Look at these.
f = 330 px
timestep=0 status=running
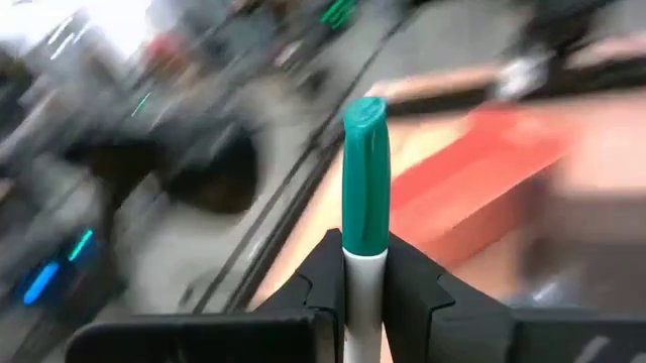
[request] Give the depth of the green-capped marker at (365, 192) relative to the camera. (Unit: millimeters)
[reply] 79
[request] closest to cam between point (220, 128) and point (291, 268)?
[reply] point (220, 128)
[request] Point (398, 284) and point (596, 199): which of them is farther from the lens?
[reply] point (596, 199)
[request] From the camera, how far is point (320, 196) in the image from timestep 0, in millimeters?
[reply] 558
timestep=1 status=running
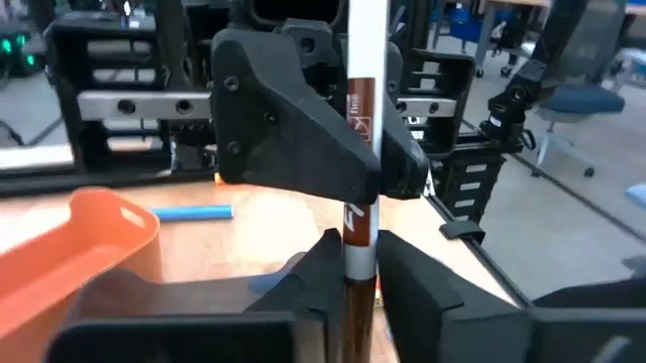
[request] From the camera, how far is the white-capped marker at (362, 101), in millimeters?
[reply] 89
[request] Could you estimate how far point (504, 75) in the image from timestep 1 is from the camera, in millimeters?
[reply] 4145
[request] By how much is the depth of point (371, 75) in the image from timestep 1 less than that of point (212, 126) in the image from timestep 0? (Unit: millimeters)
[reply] 194
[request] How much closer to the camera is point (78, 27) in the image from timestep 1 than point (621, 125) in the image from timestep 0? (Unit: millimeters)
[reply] 299
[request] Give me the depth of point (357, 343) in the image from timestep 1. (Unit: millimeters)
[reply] 99
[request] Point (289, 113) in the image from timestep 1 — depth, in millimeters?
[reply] 103
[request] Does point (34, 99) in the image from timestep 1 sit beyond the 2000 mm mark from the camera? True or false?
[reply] True
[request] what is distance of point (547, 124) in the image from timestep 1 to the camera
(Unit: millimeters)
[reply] 2541
